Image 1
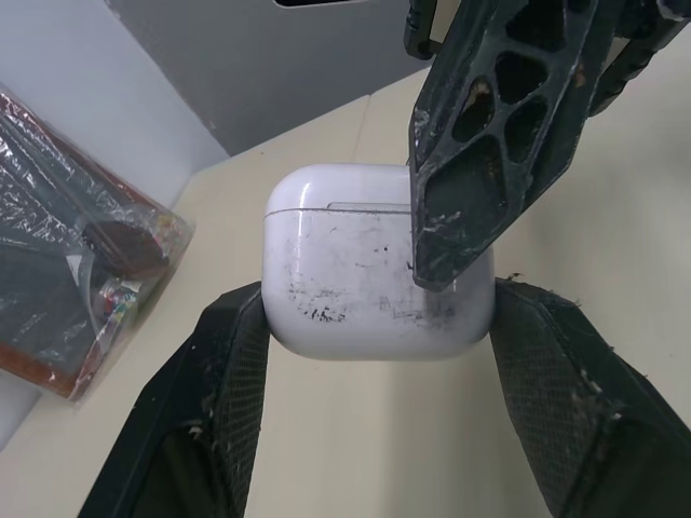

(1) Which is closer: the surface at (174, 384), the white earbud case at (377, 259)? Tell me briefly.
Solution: It looks like the surface at (174, 384) is nearer.
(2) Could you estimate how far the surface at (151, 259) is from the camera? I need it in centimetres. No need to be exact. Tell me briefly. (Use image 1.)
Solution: 53 cm, roughly.
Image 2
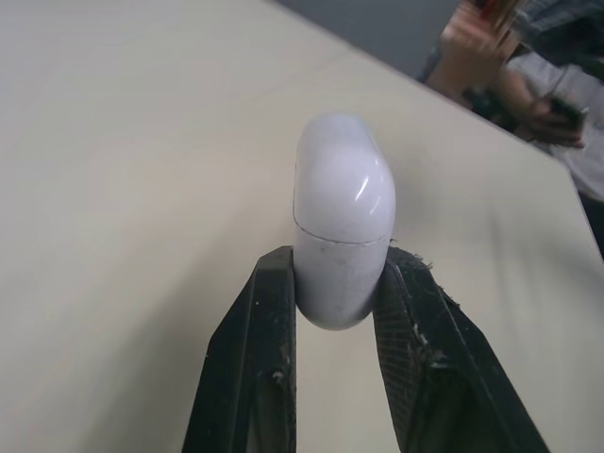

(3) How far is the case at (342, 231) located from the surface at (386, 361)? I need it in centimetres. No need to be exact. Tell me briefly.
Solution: Around 3 cm.
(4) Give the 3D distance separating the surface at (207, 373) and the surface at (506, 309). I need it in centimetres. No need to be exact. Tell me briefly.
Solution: About 25 cm, straight-line.
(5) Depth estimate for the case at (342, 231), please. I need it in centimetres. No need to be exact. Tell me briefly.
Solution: I'd say 7 cm.
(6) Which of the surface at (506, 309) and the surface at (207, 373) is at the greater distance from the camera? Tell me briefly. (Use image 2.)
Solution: The surface at (506, 309) is deeper.
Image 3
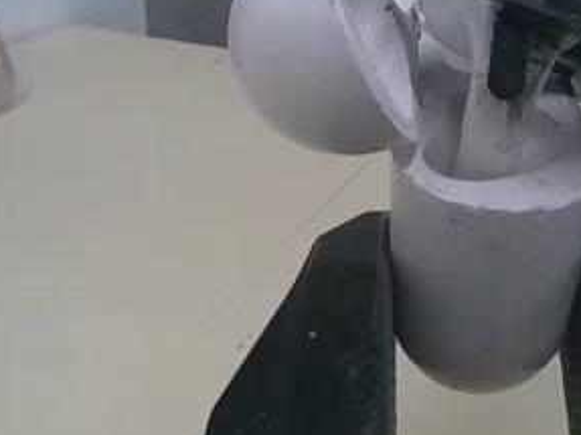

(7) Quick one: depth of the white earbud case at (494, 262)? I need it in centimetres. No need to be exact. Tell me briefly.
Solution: About 7 cm.
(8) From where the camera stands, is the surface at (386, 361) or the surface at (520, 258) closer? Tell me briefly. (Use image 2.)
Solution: The surface at (386, 361), by the look of it.
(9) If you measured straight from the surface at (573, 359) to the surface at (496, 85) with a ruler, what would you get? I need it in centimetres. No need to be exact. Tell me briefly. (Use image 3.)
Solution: Estimated: 3 cm.
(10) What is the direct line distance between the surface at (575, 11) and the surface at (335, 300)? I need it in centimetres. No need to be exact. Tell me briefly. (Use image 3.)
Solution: ~3 cm
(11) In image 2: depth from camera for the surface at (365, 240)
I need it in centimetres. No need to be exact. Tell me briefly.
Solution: Roughly 7 cm.
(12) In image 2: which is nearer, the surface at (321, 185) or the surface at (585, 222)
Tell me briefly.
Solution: The surface at (321, 185) is nearer.
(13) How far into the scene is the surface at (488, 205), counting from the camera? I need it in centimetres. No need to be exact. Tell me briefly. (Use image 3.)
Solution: Close to 7 cm.
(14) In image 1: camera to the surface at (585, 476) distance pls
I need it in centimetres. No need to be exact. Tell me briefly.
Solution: That's 6 cm.
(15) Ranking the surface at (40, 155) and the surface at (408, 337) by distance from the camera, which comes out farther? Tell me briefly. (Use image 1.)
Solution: The more distant is the surface at (40, 155).
